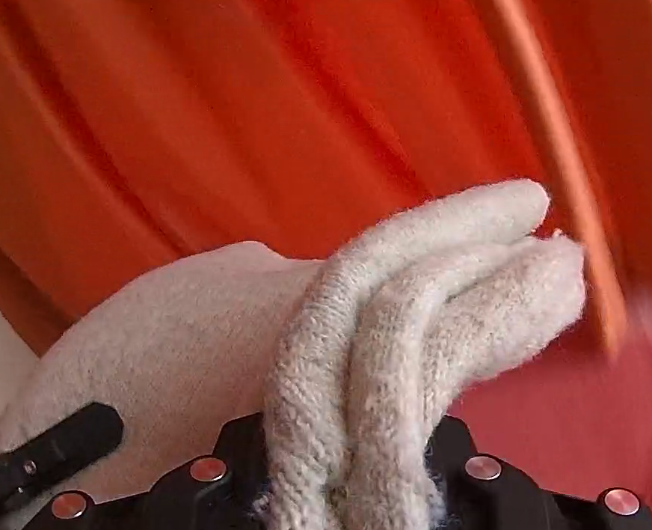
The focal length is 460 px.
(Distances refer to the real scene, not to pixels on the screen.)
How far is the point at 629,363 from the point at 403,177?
32.0cm

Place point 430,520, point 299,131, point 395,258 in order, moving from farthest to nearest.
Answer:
1. point 299,131
2. point 395,258
3. point 430,520

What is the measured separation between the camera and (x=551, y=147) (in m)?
0.359

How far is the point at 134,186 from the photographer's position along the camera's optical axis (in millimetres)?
583

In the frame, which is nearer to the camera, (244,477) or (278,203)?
(244,477)

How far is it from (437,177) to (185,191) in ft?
1.036

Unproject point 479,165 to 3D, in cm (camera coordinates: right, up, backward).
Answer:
(15.7, 10.2, -45.1)

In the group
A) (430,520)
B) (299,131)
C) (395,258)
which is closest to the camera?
(430,520)

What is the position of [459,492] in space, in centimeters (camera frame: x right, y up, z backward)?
(2.4, -4.1, -7.4)

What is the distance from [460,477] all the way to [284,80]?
458 mm

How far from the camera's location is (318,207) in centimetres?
55.1

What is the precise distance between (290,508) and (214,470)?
0.055 feet

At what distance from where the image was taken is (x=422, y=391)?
8.3cm

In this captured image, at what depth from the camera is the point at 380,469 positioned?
7.4 centimetres

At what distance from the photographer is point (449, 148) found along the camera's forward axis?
45.5 centimetres

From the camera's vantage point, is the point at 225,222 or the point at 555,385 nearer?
the point at 555,385

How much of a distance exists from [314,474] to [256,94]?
1.529 ft

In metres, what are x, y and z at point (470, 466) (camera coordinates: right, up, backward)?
(0.026, -0.037, -0.077)

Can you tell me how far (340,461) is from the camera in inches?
3.09

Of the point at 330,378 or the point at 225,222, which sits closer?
the point at 330,378

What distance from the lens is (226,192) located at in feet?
1.850

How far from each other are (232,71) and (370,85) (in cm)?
15.3

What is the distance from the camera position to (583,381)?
1.349 feet
